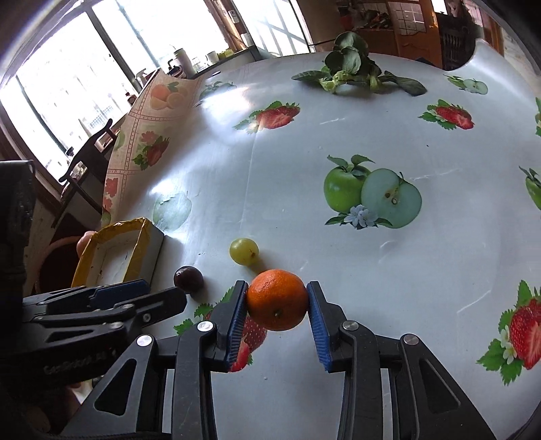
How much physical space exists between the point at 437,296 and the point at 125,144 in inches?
20.71

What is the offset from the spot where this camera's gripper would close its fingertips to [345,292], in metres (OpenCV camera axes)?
(0.049, 0.006, 0.011)

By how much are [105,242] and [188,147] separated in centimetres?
22.4

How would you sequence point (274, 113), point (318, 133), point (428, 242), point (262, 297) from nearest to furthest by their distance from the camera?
point (262, 297) → point (428, 242) → point (318, 133) → point (274, 113)

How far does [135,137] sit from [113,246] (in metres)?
0.229

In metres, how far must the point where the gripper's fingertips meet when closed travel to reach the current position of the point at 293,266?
0.041

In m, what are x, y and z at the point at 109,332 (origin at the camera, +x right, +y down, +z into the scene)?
(-0.073, 0.043, 0.061)

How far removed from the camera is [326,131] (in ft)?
0.708

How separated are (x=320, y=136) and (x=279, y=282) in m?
0.180

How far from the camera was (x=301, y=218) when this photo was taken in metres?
0.184

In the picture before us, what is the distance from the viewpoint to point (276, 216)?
0.639 feet

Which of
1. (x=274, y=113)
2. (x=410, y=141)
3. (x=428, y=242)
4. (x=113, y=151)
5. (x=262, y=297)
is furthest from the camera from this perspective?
(x=113, y=151)

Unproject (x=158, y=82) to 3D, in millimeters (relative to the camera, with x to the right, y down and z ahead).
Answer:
(-258, -333, 313)

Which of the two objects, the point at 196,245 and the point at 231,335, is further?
the point at 196,245

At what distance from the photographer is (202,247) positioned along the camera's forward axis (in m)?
0.212

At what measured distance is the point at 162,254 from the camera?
0.766 ft

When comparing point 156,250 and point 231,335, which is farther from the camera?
point 156,250

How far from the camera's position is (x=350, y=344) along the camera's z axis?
2.79 inches

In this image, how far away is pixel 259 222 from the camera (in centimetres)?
19.9

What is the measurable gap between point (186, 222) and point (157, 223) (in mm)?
67

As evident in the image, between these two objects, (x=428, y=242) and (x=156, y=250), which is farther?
(x=156, y=250)

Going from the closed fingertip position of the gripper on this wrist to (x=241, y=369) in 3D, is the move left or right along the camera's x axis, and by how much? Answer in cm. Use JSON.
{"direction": "left", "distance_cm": 2.7}

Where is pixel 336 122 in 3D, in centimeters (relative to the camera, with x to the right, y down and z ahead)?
(7.3, -13.5, 21.9)

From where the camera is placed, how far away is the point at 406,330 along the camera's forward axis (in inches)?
4.22

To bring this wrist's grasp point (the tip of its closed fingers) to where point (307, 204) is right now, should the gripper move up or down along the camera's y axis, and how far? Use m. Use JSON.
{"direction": "up", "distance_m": 0.063}

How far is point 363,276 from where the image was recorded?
0.141 metres

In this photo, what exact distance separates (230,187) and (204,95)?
28.8cm
